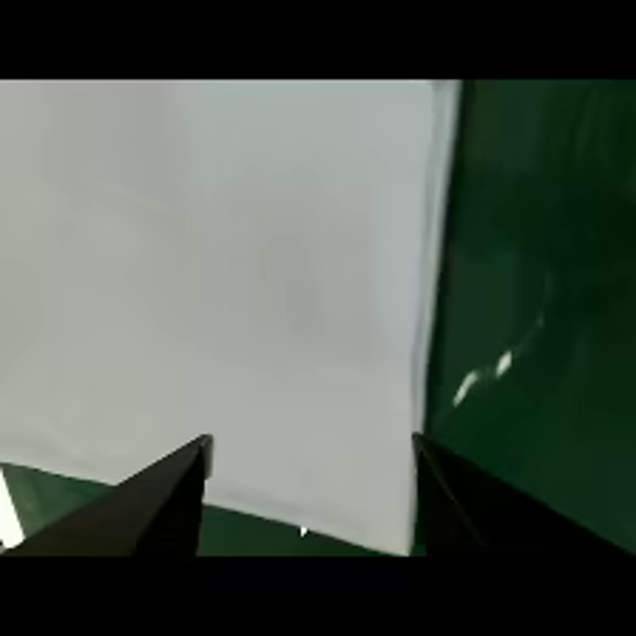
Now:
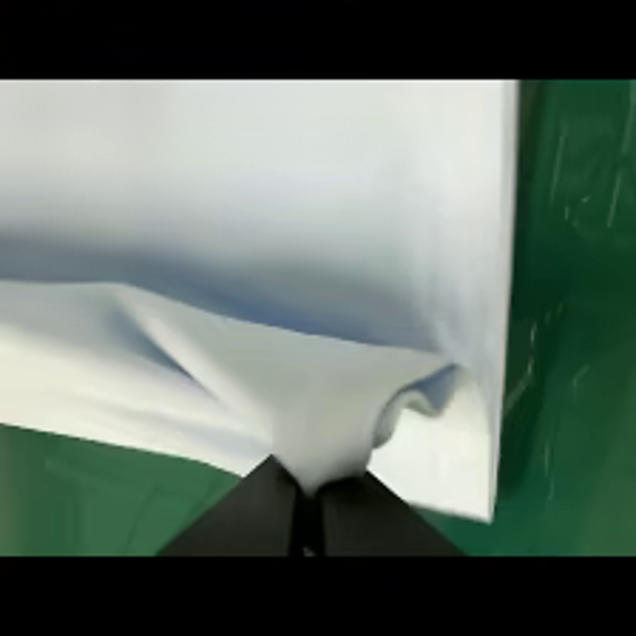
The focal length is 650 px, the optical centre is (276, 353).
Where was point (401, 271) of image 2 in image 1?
out of view
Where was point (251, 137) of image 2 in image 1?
out of view
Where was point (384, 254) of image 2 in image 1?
out of view
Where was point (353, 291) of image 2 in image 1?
out of view
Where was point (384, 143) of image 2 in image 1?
out of view
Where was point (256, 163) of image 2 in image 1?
out of view
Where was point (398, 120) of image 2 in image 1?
out of view
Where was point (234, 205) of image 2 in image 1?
out of view
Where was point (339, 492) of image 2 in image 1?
on the gripper
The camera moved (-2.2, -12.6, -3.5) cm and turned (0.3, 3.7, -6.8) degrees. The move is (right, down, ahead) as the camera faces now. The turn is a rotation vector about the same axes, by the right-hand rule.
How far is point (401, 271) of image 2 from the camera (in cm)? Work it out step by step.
In image 1: out of view, so can't triangulate
Estimated depth ~ 21.3 cm
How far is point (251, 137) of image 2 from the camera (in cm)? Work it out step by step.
In image 1: out of view, so can't triangulate
Estimated depth ~ 21.6 cm
